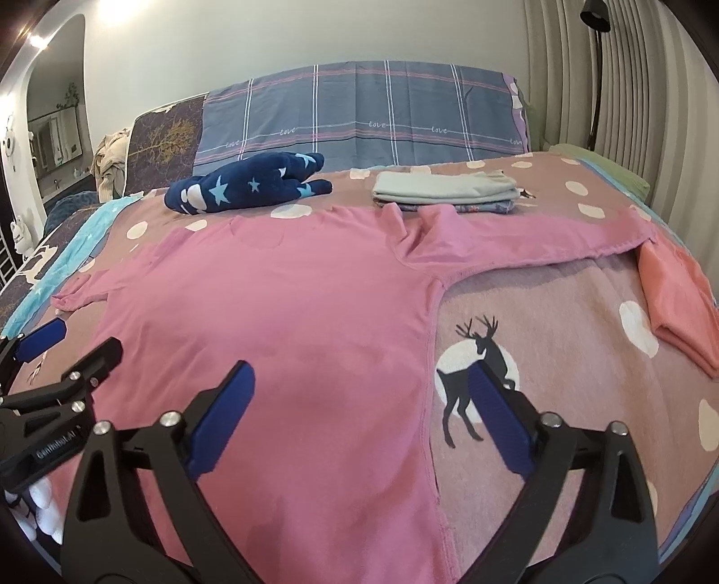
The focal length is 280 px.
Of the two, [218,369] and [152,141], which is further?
[152,141]

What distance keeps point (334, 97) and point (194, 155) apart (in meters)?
0.653

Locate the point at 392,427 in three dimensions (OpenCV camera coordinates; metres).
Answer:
(0.020, 0.087, 0.152)

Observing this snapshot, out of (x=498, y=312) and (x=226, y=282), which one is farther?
(x=226, y=282)

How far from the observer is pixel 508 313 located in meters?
0.222

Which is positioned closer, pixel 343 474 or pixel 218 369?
pixel 343 474

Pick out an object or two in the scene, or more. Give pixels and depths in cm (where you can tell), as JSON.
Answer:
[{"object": "deer-print blanket", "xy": [561, 351], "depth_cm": 18.2}, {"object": "folded orange garment", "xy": [678, 301]}, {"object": "navy star-patterned plush", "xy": [247, 187], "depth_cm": 43.5}]

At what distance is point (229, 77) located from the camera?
37.00 inches

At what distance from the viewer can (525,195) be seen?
0.528m

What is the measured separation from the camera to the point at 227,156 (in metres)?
0.961

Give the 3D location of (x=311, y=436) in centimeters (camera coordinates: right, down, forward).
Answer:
(-3.0, 9.3, 15.0)

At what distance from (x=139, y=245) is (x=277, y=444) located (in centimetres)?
53.7

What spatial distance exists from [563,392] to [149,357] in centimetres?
35.4

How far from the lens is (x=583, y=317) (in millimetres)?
197

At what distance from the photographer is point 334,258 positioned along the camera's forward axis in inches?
12.21

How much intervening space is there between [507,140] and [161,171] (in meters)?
1.551

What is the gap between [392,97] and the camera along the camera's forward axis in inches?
36.91

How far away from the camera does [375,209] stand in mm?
409
